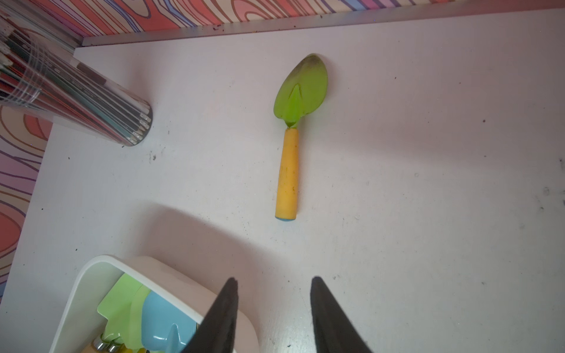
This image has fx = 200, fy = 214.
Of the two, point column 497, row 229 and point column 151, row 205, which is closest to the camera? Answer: point column 497, row 229
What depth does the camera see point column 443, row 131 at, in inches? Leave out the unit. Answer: 8.3
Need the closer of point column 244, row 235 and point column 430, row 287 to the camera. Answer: point column 430, row 287
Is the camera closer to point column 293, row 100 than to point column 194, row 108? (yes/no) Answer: Yes
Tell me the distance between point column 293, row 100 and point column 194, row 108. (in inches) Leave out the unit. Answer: 6.8
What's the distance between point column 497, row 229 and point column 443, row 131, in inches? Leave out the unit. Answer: 3.9
